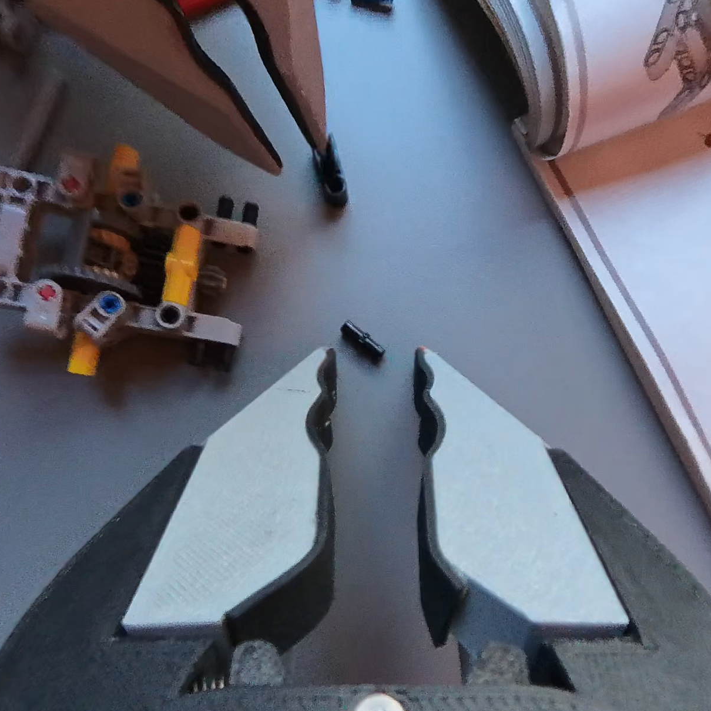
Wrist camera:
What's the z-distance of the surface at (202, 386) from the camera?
15.8 centimeters.
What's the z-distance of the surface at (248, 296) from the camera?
16.4 centimeters.
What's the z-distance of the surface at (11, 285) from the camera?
14.5 centimeters.
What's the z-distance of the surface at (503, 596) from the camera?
6.3 centimeters.
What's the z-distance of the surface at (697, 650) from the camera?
5.5 centimeters.
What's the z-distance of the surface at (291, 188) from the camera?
17.1 centimeters.
